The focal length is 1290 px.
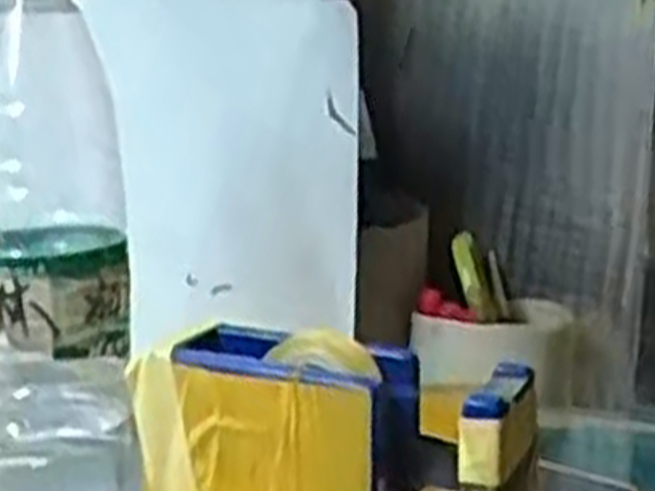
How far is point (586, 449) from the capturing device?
629 mm

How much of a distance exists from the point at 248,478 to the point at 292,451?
0.064 ft

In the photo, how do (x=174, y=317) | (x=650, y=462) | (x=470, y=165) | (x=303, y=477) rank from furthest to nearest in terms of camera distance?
1. (x=470, y=165)
2. (x=174, y=317)
3. (x=650, y=462)
4. (x=303, y=477)

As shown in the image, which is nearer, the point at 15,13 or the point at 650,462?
the point at 15,13

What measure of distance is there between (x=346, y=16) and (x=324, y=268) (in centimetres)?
13.0

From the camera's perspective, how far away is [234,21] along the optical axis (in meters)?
0.676

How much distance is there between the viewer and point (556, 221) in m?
0.817

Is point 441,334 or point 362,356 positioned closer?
point 362,356

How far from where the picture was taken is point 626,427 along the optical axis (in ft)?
2.047

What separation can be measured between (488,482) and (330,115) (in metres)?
0.269

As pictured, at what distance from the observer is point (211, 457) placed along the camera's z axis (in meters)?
0.447

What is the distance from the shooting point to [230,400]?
44.2 cm

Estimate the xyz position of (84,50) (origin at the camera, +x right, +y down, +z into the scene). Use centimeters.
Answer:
(-9.1, -7.3, 47.8)

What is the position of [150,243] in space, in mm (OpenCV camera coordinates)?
(-94, -1, 680)

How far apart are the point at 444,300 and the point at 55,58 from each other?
280mm

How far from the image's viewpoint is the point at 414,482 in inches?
18.16

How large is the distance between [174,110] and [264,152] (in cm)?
6.0

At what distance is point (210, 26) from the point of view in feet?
2.232

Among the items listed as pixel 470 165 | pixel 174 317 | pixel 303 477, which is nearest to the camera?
pixel 303 477

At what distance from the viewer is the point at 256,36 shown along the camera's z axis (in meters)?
0.669

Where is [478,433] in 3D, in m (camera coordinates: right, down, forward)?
(0.047, 0.059, 0.408)

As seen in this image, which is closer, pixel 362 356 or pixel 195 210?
pixel 362 356

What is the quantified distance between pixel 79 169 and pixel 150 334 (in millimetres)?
221
